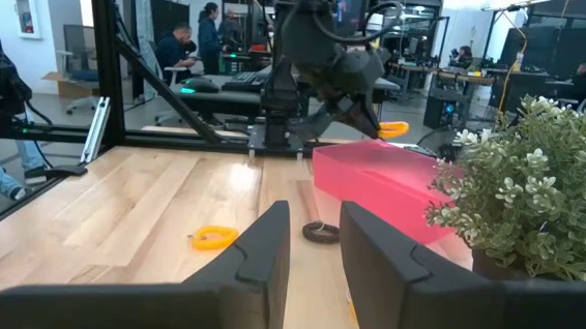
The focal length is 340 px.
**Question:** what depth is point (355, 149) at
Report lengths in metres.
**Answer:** 0.684 m

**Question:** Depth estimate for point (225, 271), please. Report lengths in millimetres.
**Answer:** 62 mm

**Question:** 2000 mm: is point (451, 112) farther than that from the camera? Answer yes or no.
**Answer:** yes

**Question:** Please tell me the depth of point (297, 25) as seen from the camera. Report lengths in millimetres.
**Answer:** 375 mm

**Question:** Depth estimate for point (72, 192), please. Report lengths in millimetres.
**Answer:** 518 mm

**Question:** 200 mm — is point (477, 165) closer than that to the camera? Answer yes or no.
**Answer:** no

